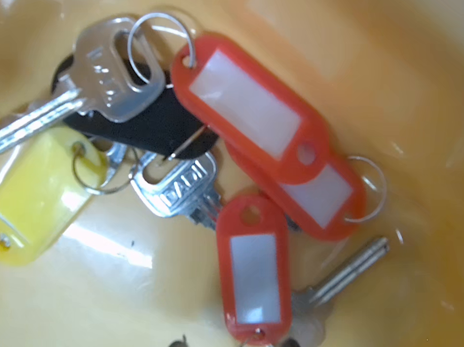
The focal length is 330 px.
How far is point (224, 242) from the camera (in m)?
0.10
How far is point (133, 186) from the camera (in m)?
0.10
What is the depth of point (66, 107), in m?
0.09
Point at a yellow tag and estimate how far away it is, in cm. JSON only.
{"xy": [34, 205], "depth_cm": 9.9}
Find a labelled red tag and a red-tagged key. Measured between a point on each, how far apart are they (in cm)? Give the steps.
Labelled red tag: at (326, 199), depth ≈ 9.4 cm
Red-tagged key: at (251, 219), depth ≈ 9.8 cm
Gap in the image plane ≈ 2.2 cm
Depth gap = 9.8 − 9.4 = 0.4 cm
Distance = √(gap in the image plane² + depth gap²) = √(2.2² + 0.4²) = 2.2 cm
